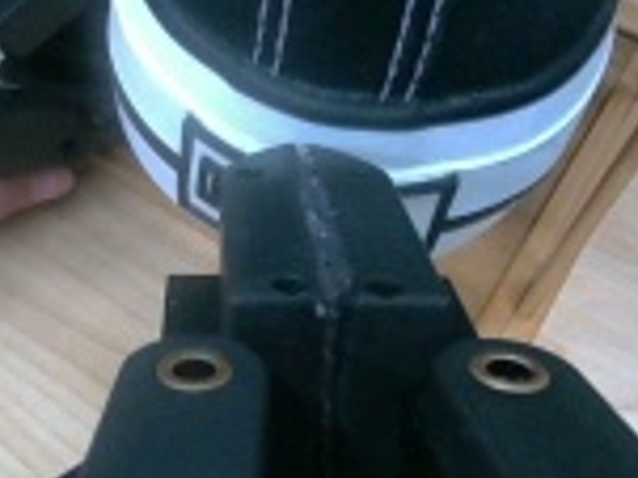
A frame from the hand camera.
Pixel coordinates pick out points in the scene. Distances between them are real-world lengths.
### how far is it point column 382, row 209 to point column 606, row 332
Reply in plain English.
The distance of point column 382, row 209 from point column 606, row 332 is about 284 mm.

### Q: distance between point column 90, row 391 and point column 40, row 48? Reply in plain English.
The vector from point column 90, row 391 to point column 40, row 48 has a length of 120 mm.

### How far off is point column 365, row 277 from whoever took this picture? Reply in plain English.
Relative to the camera, point column 365, row 277 sits at a depth of 85 mm.

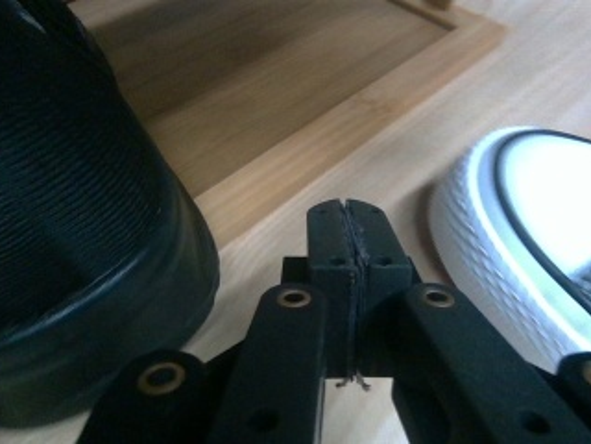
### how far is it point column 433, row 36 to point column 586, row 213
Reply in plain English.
The distance of point column 433, row 36 from point column 586, row 213 is about 162 mm.

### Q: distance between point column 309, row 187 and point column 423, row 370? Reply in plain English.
The vector from point column 309, row 187 to point column 423, row 370 has a length of 117 mm.

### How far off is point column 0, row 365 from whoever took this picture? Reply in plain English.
Relative to the camera, point column 0, row 365 sits at a depth of 88 mm.

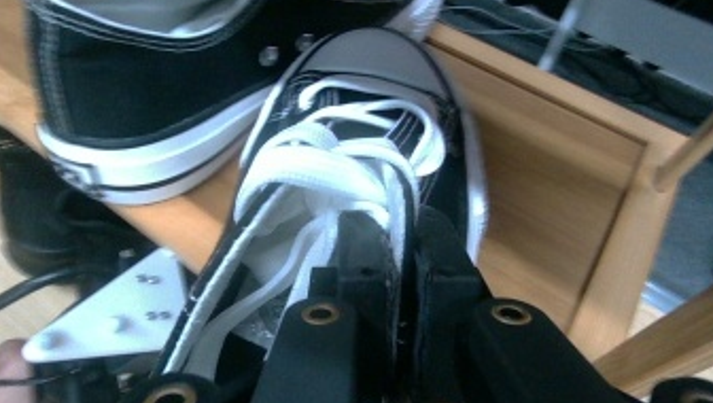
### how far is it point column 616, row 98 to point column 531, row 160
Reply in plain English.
The distance of point column 616, row 98 from point column 531, row 160 is about 1700 mm.

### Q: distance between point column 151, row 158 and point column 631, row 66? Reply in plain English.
The vector from point column 151, row 158 to point column 631, row 66 has a length of 2014 mm.

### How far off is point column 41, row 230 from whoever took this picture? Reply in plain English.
Relative to the camera, point column 41, row 230 sits at a depth of 308 mm.

